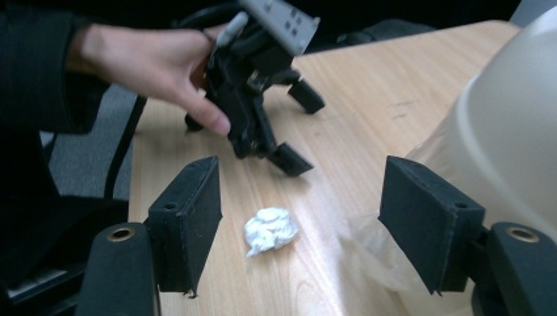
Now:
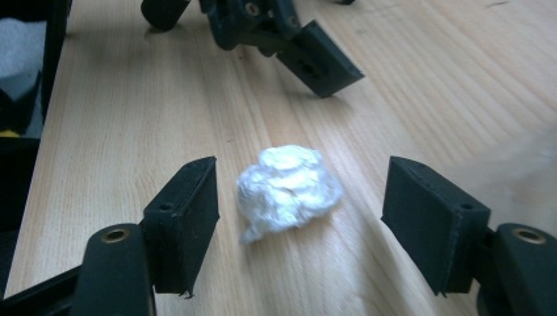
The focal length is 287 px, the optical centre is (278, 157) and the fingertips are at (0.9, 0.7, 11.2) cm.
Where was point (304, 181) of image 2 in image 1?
[278, 225]
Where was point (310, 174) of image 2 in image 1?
[282, 222]
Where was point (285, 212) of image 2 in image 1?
[269, 240]
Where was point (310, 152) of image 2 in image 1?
[282, 210]
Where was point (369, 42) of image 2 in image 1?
[322, 141]
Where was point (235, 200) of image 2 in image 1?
[244, 237]
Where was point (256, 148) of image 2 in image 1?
[255, 207]
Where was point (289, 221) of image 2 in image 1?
[271, 245]
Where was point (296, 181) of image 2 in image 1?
[274, 225]
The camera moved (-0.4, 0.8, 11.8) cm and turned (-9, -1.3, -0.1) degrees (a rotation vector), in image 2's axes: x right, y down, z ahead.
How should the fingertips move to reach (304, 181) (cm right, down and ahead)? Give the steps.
In image 1: (278, 225)
Lens distortion: small, but the parallax is too slight for a reliable depth
Depth by eye ≈ 11.3 cm
Right of the camera = (x - centre x) · depth / focal length = (304 - 278) · 11.3 / 287 = 1.0 cm
Down from the camera = (y - centre y) · depth / focal length = (181 - 157) · 11.3 / 287 = 0.9 cm
From the fingertips = (right, down, depth) - fingertips = (1.0, 0.9, 11.3) - (0.9, 0.7, 11.2) = (0.1, 0.2, 0.1) cm
Between the fingers? yes
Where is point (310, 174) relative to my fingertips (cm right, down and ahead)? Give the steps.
In image 1: (282, 222)
Lens distortion: small
With the camera's turn undone = (282, 222) rotated by (9, 1.3, 0.1) degrees = (288, 176)
Disparity in x = 288 - 310 = -22 px
Pixels from centre = 288 - 278 = 10 px
Depth = (focal length · move right - pixels from centre · move ahead) / disparity = (287 · (-0.4) - 10 · 11.8) / (-22) = (-114.8 - 118) / (-22) = -232.8 / (-22) = 10.6 cm
Right of the camera = (x - centre x) · depth / focal length = (310 - 278) · 10.6 / 287 = 1.2 cm
Down from the camera = (y - centre y) · depth / focal length = (174 - 157) · 10.6 / 287 = 0.6 cm
From the fingertips = (right, down, depth) - fingertips = (1.2, 0.6, 10.6) - (0.9, 0.7, 11.2) = (0.3, -0.1, -0.6) cm
Between the fingers? yes
